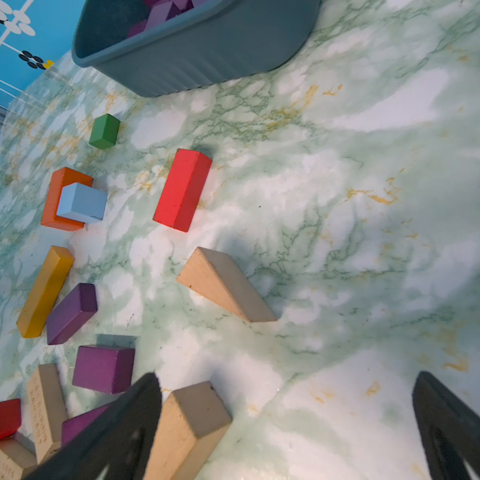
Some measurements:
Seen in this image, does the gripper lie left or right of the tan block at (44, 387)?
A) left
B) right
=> B
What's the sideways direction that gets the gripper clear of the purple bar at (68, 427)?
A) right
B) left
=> A
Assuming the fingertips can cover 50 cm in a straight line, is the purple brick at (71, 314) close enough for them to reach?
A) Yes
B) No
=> A
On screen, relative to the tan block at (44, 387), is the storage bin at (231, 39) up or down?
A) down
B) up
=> B
